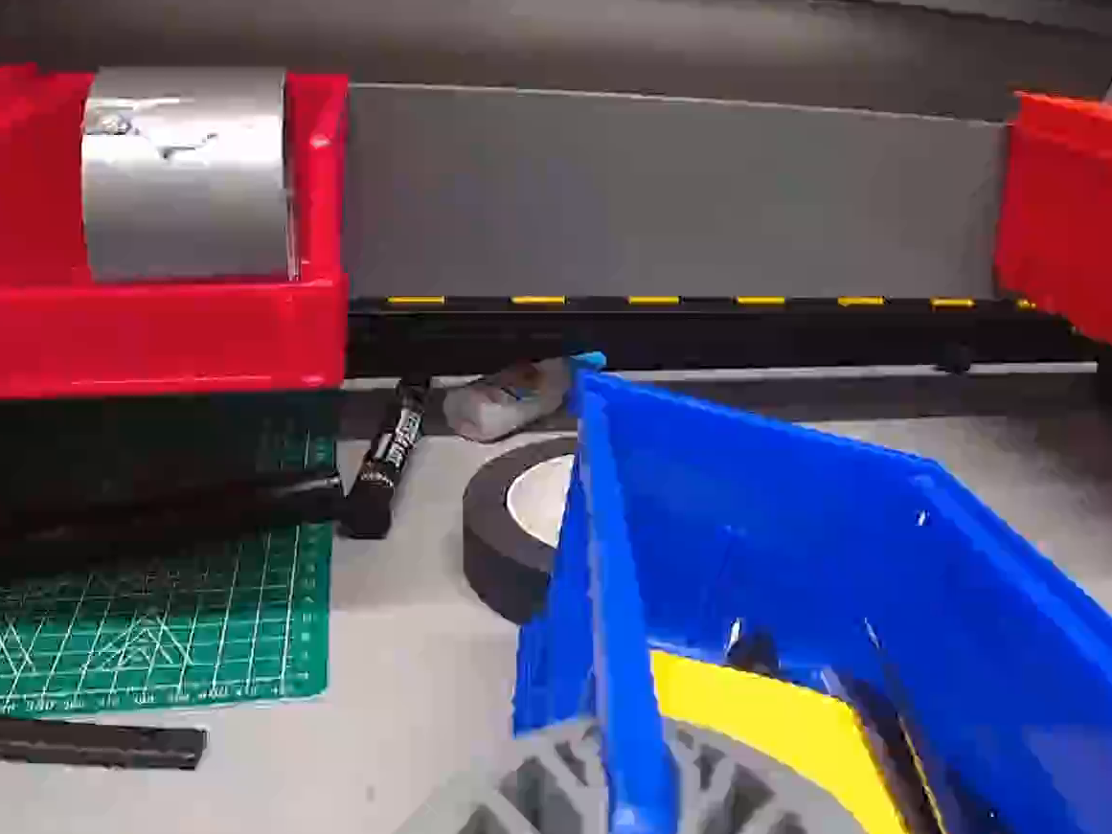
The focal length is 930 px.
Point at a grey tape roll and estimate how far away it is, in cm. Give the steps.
Location: (183, 164)
Edges: (82, 176), (287, 171)
Apparent size = √((287 - 82)² + (176 - 171)²) = 205 px
Actual size ≈ 5.0 cm
Distance from the camera = focal length × actual size / apparent size = 930 × 5.0 / 205 = 22.7 cm
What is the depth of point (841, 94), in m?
0.48
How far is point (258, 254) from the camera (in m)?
0.23
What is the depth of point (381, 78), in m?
0.43
